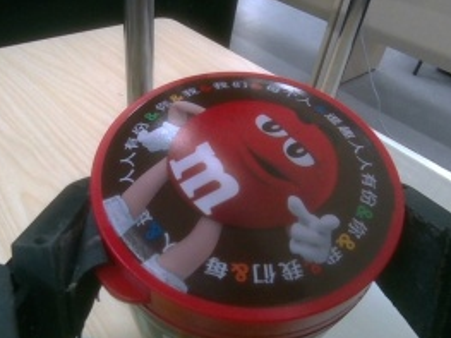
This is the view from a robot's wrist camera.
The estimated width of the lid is 0.064 m.
